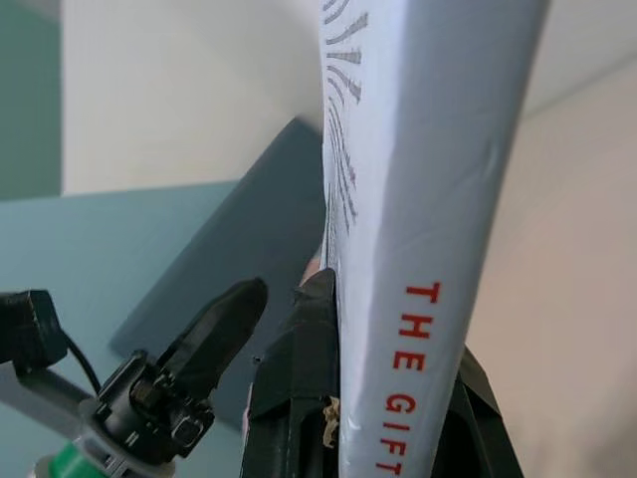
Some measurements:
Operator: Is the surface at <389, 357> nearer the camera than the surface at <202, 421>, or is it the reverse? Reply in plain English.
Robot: The nearer one is the surface at <389, 357>.
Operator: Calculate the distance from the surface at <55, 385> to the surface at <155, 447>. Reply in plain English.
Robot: I get 60 millimetres.
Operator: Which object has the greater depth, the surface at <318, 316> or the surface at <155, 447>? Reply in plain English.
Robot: It would be the surface at <155, 447>.
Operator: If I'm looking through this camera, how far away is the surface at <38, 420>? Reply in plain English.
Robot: 202 millimetres or so.
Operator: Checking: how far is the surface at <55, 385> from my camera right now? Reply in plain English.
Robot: 204 millimetres, roughly.
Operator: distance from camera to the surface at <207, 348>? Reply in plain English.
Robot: It's 213 millimetres away.
